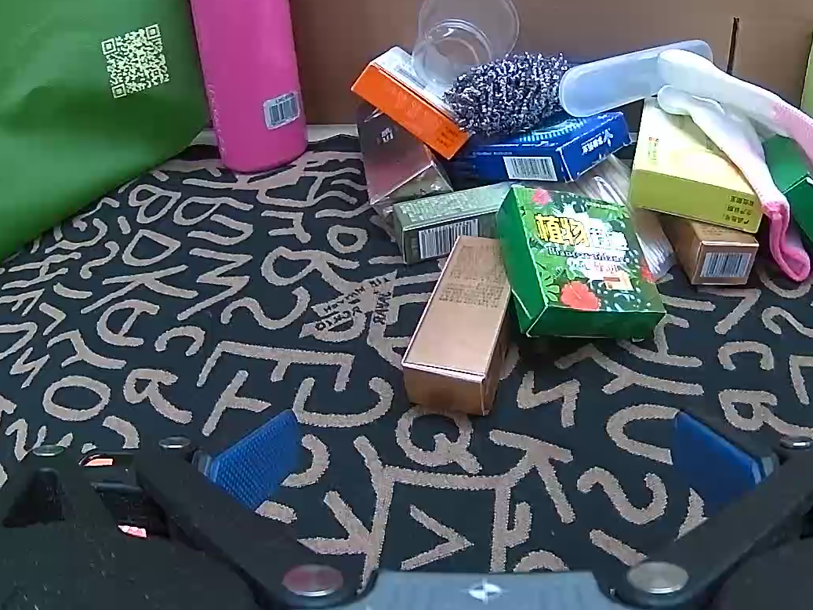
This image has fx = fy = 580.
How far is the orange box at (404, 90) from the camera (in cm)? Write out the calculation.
Physical span ≈ 6.5 cm
Opposite edges: (369, 64), (468, 138)
Apparent span = √((468 - 369)² + (138 - 64)²) = 124 px
Distance from the camera = focal length × physical span / apparent span = 580 × 6.5 / 124 = 30.4 cm
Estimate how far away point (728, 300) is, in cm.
25.2
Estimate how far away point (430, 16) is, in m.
0.357
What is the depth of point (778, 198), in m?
0.238
